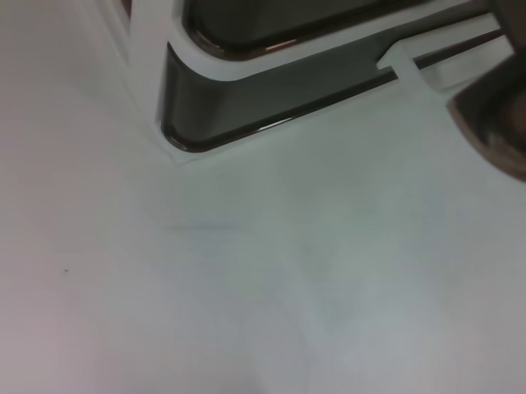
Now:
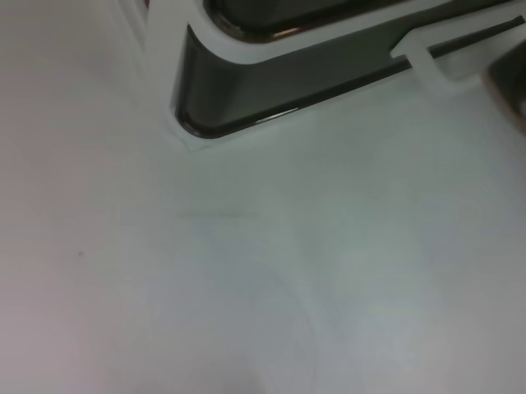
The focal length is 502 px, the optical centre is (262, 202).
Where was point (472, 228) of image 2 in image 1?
[464, 238]
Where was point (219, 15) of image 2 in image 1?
[198, 34]
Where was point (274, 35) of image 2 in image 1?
[255, 52]
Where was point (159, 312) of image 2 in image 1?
[147, 328]
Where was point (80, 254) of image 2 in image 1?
[67, 270]
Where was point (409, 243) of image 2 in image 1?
[400, 254]
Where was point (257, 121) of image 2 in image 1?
[245, 134]
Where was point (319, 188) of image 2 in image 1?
[308, 200]
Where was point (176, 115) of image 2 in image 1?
[161, 129]
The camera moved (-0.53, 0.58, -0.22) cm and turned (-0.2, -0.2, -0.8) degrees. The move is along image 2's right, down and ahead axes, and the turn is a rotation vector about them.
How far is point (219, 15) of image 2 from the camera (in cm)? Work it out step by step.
In image 1: (198, 34)
Lens distortion: small
Corrected for the turn = (198, 34) rotated by (0.2, 0.2, 0.8) degrees = (202, 31)
Disparity in x = 202 - 219 = -17 px
Pixels from centre = 202 - 262 = -60 px
Depth = (focal length * move right - pixels from centre * move ahead) / disparity = (502 * (-0.53) - (-60) * (-0.22)) / (-17) = (-266.06 - 13.2) / (-17) = -279.26 / (-17) = 16.4 cm
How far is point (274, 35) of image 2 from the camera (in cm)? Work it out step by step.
In image 1: (255, 52)
Lens distortion: small
Corrected for the turn = (255, 52) rotated by (0.2, 0.2, 0.8) degrees = (259, 50)
Disparity in x = 259 - 274 = -15 px
Pixels from centre = 259 - 262 = -3 px
Depth = (focal length * move right - pixels from centre * move ahead) / disparity = (502 * (-0.53) - (-3) * (-0.22)) / (-15) = (-266.06 - 0.66) / (-15) = -266.72 / (-15) = 17.8 cm
